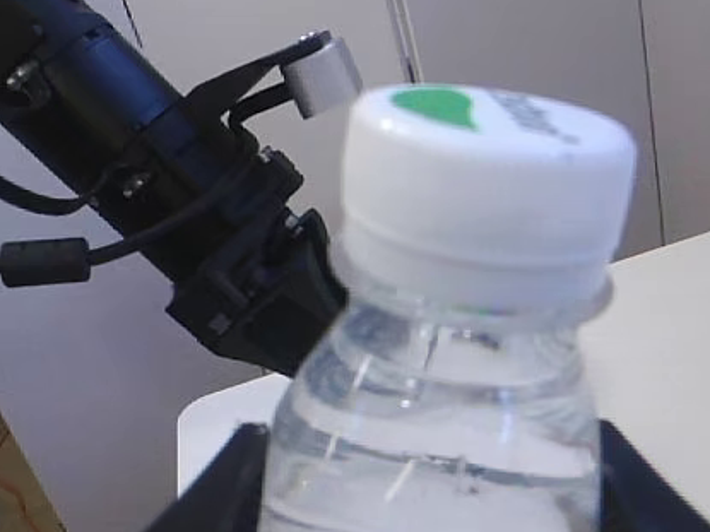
Between pixel <84, 100> and pixel <7, 490>, the greater distance from the camera belongs to pixel <7, 490>.
Going straight from pixel <331, 161> to pixel <452, 361> covers 127 cm.
The direct distance between pixel <497, 507> and pixel <84, 100> works out to 32 cm.
